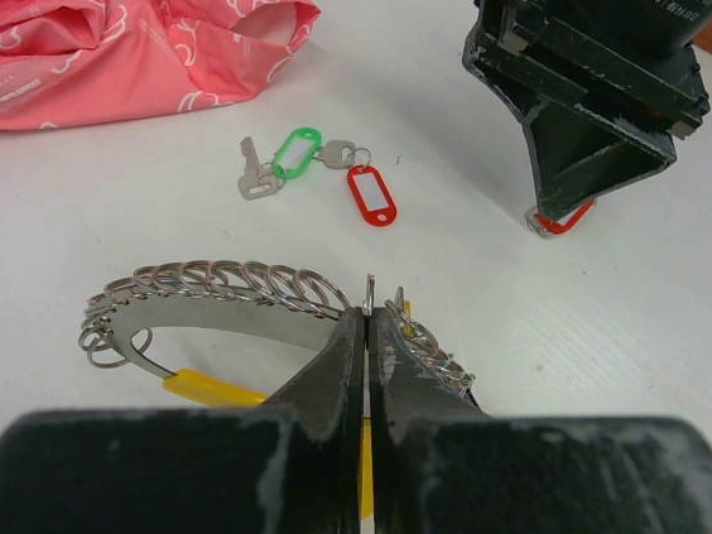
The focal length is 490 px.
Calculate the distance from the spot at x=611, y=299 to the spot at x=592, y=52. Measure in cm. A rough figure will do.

Roughly 16 centimeters.

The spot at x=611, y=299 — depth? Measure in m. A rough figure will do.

0.28 meters or so.

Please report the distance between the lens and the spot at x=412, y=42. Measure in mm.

Close to 389 millimeters.

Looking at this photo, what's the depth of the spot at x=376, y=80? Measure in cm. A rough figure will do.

Maybe 36 centimeters.

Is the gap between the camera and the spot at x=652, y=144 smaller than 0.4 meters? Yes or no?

Yes

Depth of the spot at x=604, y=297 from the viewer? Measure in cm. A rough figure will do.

28 centimeters, roughly.

